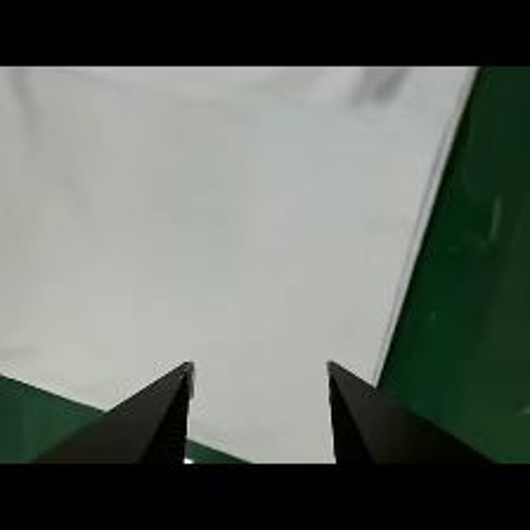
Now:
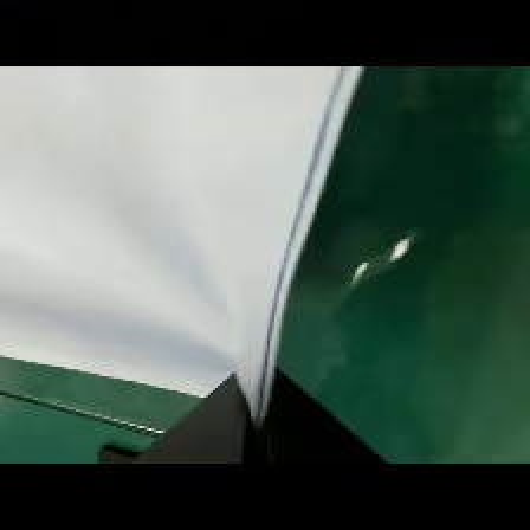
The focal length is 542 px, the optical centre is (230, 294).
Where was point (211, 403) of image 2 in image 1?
on the gripper
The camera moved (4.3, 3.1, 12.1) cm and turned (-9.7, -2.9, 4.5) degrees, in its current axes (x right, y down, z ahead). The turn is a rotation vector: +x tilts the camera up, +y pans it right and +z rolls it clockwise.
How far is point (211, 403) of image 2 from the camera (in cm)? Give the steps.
Same point in image 1: it moves with the camera, so can't triangulate
Depth by eye: about 13.3 cm
